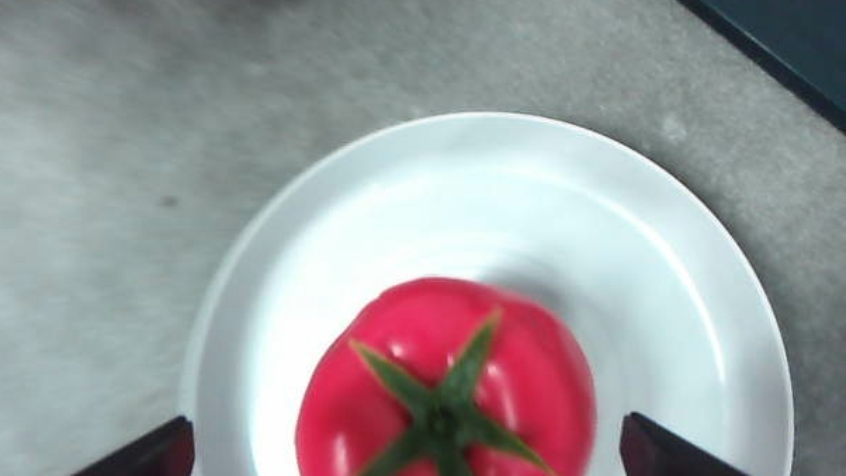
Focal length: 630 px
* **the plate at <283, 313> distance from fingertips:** 0.12 m
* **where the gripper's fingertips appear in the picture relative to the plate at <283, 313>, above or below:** below
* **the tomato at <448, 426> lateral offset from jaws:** 0.01 m to the right
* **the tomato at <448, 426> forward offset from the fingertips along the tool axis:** 0.02 m
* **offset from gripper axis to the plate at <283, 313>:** 0.05 m to the left / 0.02 m down
